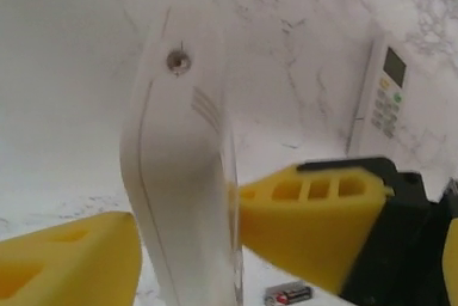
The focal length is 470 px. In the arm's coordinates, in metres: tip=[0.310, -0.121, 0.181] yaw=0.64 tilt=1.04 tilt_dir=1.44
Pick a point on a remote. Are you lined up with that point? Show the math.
Remote: pixel (181, 178)
Going straight down, the gripper lands at: (3, 196)
Gap right in the image ≈ -0.020 m (measured parallel to the ground, though from here the point appears right of the landing spot)
Gap up in the image ≈ 0.011 m
Image right, in the arm's axes = (cos(yaw), sin(yaw)) = (cos(0.64), sin(0.64)) = (0.802, 0.597)
Image up, in the arm's axes = (-sin(yaw), cos(yaw)) = (-0.597, 0.802)
Move = gap right × image right + gap up × image up = -0.020 × (0.802, 0.597) + 0.011 × (-0.597, 0.802) = (-0.023, -0.003) m
Goal = tip + move = (0.310, -0.121) + (-0.023, -0.003) = (0.287, -0.124) m
Length of the move = √((-0.023)² + (-0.003)²) = 0.023 m
Lined up (within 0.02 m)? 0.023 ≥ 0.02, so no
